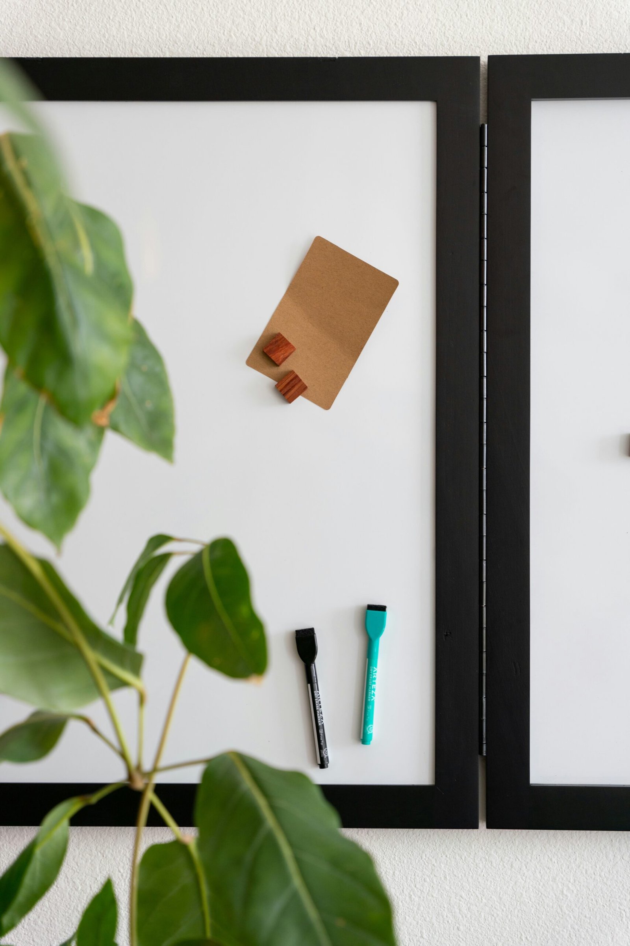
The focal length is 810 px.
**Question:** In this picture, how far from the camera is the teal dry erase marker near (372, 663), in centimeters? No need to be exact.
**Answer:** 70 centimeters

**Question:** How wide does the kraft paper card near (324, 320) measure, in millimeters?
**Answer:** 84 millimeters

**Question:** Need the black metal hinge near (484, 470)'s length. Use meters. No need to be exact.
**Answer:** 0.55 meters

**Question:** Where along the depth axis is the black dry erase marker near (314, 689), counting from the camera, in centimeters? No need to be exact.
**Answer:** 70 centimeters

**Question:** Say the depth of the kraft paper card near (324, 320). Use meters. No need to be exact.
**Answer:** 0.71 meters

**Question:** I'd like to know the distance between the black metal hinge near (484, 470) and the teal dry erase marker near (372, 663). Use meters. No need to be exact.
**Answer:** 0.19 meters

